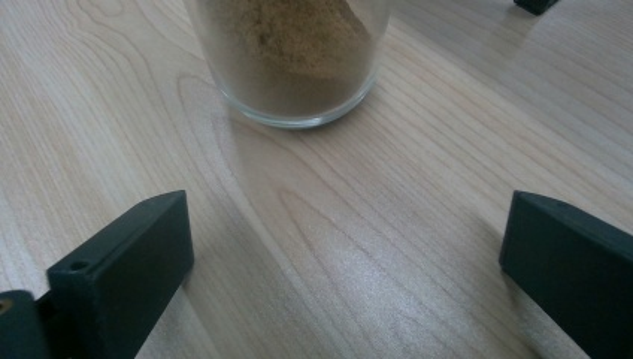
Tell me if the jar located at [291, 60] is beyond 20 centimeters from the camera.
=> Nope
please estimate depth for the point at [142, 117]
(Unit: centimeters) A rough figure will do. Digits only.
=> 13
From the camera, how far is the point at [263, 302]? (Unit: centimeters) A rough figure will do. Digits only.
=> 10
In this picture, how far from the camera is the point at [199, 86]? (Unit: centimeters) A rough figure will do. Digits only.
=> 14
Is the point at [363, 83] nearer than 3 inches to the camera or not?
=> Nope
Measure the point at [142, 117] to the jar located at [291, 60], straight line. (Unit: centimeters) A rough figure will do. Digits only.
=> 7
